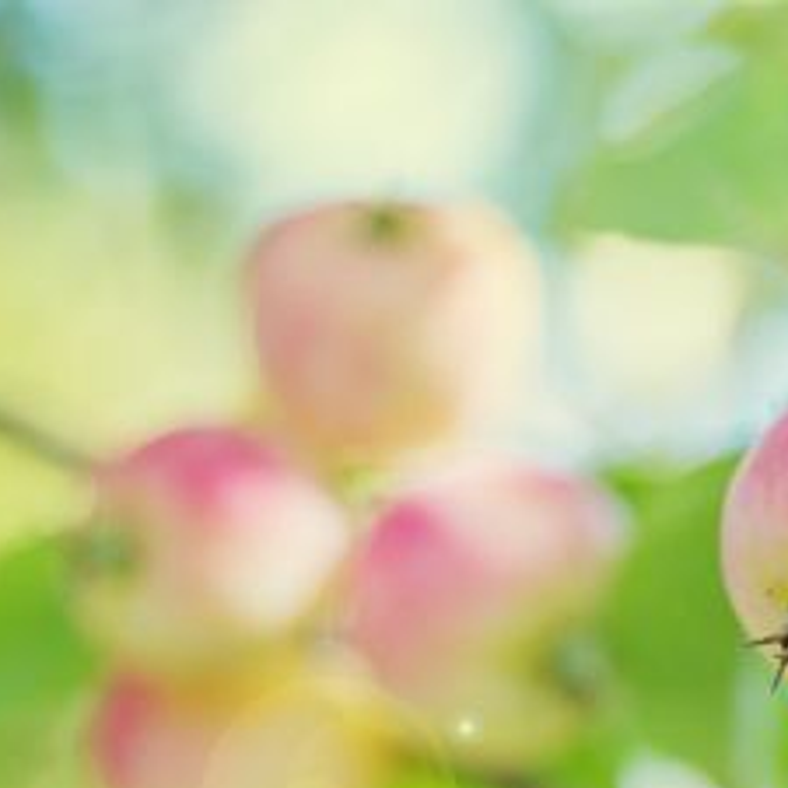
I want to know how far the blurred apple at pixel 488,604 is from the camera. Use cm. Reply in plain English. About 58.2 centimeters from the camera.
Determine the physical width of the blurred apple at pixel 488,604. Use cm. Reply in plain English. About 4.1 centimeters, judging by the image.
